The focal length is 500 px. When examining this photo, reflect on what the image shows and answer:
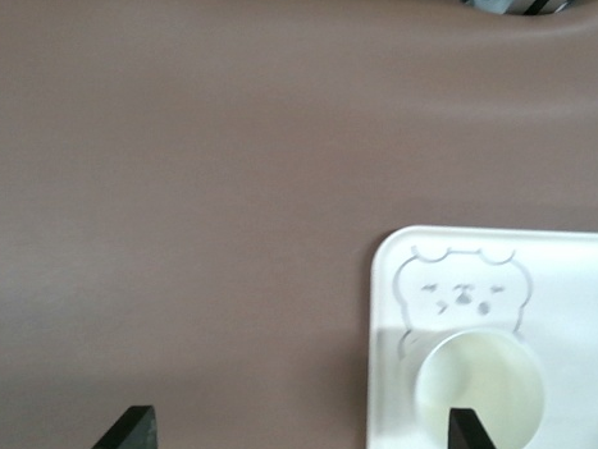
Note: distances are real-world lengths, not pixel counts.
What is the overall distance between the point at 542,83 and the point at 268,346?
28.8 centimetres

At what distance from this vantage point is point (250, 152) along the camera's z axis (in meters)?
0.366

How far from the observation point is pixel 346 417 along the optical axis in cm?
34.3

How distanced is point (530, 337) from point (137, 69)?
34.7 cm

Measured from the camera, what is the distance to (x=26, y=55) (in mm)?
372

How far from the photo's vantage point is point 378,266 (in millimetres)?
352

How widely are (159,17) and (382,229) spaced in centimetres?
22.6

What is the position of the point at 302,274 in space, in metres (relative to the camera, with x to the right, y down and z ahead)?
(0.003, 0.036, 0.355)

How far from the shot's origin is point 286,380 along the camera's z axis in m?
0.346

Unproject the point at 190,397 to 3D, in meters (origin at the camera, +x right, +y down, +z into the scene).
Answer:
(-0.075, 0.120, 0.343)

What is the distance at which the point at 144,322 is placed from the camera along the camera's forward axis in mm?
350

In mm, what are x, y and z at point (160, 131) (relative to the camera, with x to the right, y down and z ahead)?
(-99, -67, 367)

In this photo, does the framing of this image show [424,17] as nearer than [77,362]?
No

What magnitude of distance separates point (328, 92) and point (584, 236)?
219 millimetres

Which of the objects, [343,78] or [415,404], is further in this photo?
[343,78]

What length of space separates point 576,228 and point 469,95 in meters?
0.130

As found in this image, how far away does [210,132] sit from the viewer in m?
0.367

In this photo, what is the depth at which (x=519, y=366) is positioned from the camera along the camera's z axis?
30.2 cm

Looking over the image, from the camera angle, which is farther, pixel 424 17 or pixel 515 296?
pixel 424 17

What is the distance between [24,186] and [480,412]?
0.358 meters

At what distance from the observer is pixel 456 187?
365mm
